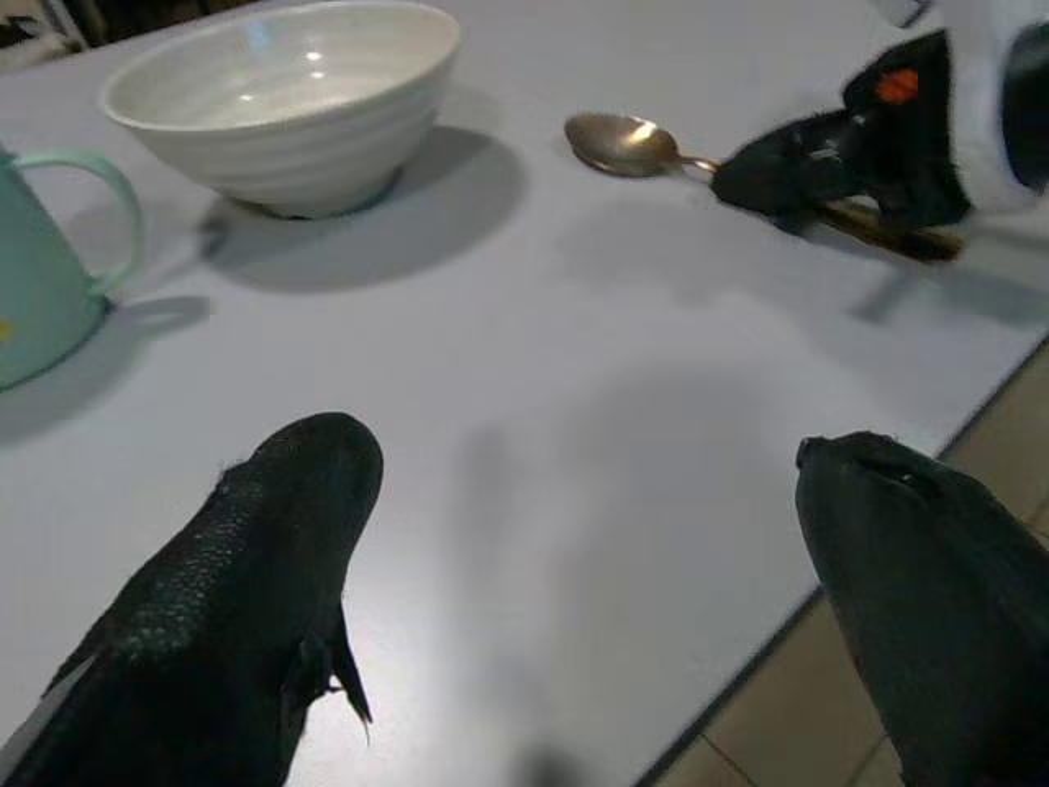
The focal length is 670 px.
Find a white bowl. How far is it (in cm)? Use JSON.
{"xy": [315, 127], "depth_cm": 23.8}
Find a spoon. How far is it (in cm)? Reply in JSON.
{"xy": [625, 146], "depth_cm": 31.6}
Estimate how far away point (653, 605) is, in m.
0.165
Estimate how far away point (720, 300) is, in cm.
23.5
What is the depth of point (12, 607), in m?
0.177
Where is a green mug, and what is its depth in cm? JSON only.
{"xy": [53, 302], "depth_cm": 23.6}
